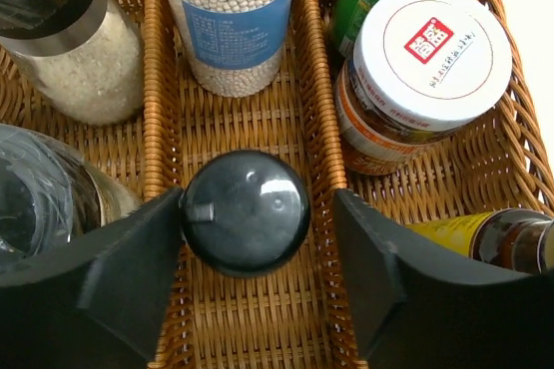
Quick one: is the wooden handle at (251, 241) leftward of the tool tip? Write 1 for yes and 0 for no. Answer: This photo doesn't show any wooden handle.
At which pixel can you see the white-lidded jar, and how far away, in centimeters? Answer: (422, 69), 15.0 centimeters
